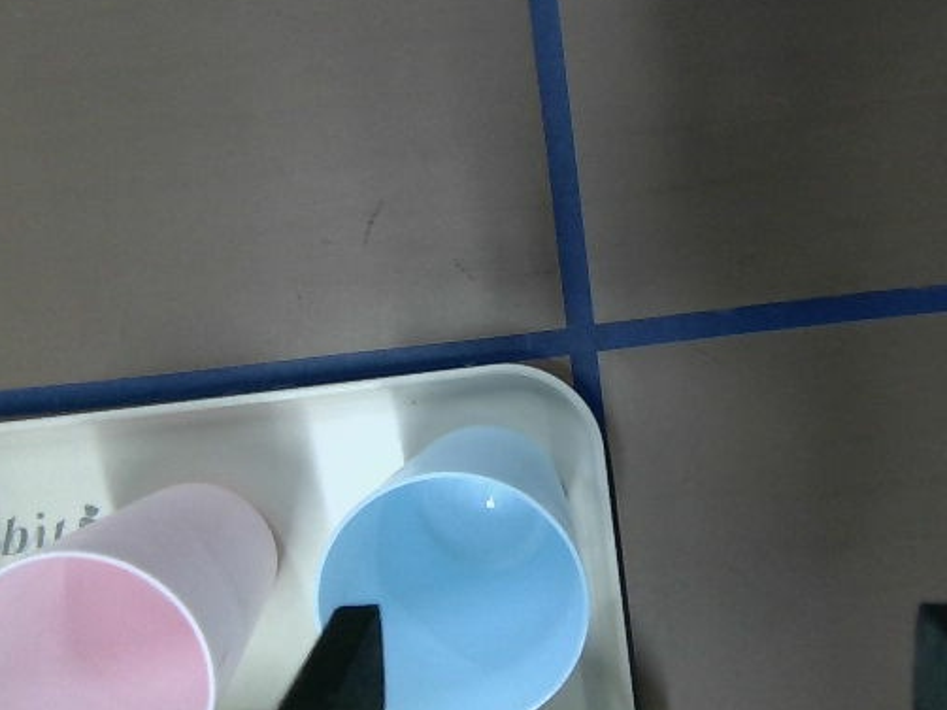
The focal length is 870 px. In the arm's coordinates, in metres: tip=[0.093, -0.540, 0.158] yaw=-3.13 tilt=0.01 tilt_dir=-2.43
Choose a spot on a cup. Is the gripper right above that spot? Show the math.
Cup: pixel (461, 550)
Going straight down, the gripper lands at: (622, 417)
Error right in the image ≈ -0.061 m
Error up in the image ≈ -0.048 m
Image right, in the arm's axes = (cos(yaw), sin(yaw)) = (cos(-3.13), sin(-3.13)) = (-1.000, -0.012)
Image up, in the arm's axes = (-sin(yaw), cos(yaw)) = (0.012, -1.000)
Move = error right · image right + error up · image up = -0.061 · (-1.000, -0.012) + (-0.048) · (0.012, -1.000) = (0.060, 0.049) m
Target = tip + move = (0.093, -0.540) + (0.060, 0.049) = (0.153, -0.491) m
Distance to move = √(0.060² + 0.049²) = 0.077 m
Lined up (within 0.02 m)? 0.077 ≥ 0.02, so no
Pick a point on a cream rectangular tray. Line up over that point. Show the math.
Cream rectangular tray: pixel (306, 450)
Going straight down, the gripper lands at: (622, 417)
Error right in the image ≈ -0.116 m
Error up in the image ≈ -0.010 m
Image right, in the arm's axes = (cos(yaw), sin(yaw)) = (cos(-3.13), sin(-3.13)) = (-1.000, -0.012)
Image up, in the arm's axes = (-sin(yaw), cos(yaw)) = (0.012, -1.000)
Move = error right · image right + error up · image up = -0.116 · (-1.000, -0.012) + (-0.010) · (0.012, -1.000) = (0.116, 0.011) m
Target = tip + move = (0.093, -0.540) + (0.116, 0.011) = (0.209, -0.529) m
Distance to move = √(0.116² + 0.011²) = 0.117 m
Lined up already (within 0.02 m)? 0.117 ≥ 0.02, so no
